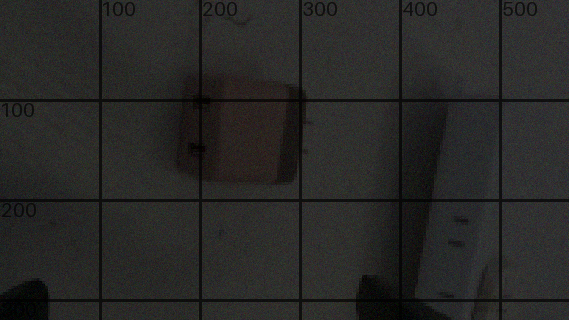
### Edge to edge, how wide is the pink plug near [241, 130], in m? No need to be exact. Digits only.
0.05

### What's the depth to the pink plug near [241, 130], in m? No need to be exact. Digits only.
0.20

